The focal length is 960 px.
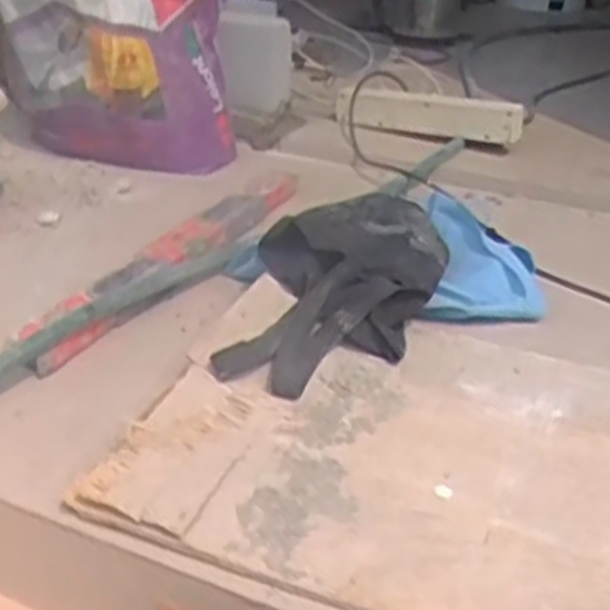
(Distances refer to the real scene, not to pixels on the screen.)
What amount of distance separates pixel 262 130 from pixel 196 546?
0.950 m

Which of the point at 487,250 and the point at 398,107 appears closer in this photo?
the point at 487,250

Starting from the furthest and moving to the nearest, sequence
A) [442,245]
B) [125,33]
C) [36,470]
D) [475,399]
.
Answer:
[125,33], [442,245], [475,399], [36,470]

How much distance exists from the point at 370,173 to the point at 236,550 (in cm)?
84.6

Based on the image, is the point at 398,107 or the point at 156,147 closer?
the point at 156,147

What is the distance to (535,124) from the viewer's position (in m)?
1.575

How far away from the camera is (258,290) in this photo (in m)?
0.980

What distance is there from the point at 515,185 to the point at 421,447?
27.62 inches

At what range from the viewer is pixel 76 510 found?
708 millimetres

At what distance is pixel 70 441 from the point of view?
0.779 metres

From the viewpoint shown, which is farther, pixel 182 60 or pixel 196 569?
pixel 182 60

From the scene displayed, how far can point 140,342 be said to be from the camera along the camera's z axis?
37.75 inches

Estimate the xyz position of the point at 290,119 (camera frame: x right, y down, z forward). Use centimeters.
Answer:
(-2.4, -30.8, 157.6)

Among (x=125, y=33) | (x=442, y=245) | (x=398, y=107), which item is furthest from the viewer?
(x=398, y=107)

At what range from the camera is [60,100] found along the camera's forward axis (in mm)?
1392

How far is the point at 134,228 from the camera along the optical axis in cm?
123.1

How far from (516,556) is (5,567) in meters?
0.390

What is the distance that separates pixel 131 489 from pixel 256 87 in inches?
37.31

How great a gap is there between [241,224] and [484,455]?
0.481 m

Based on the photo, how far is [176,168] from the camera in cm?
143.4

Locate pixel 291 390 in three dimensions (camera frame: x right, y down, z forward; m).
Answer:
(-0.012, 0.075, 0.855)

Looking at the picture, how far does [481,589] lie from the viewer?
66.6 centimetres

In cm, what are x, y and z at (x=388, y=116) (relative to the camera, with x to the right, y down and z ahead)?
(14.0, -31.4, 159.2)
